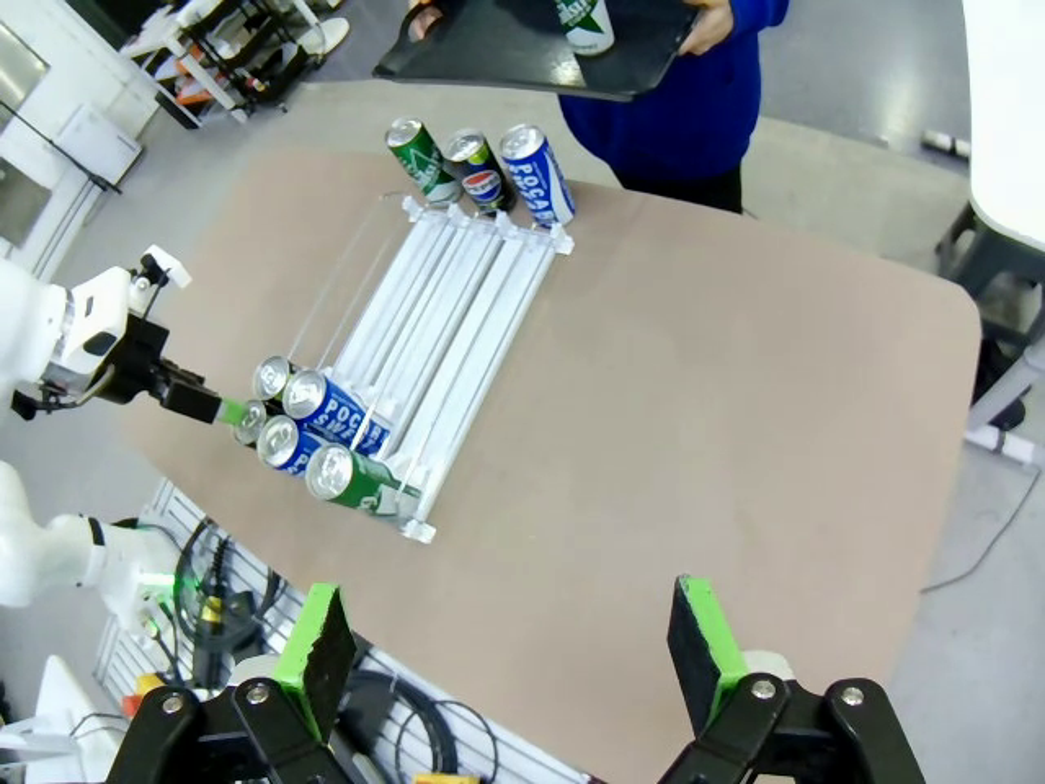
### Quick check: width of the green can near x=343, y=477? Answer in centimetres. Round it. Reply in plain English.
The estimated width of the green can near x=343, y=477 is 5 cm.

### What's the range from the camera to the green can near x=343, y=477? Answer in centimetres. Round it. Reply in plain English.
The distance from the camera to the green can near x=343, y=477 is 50 cm.

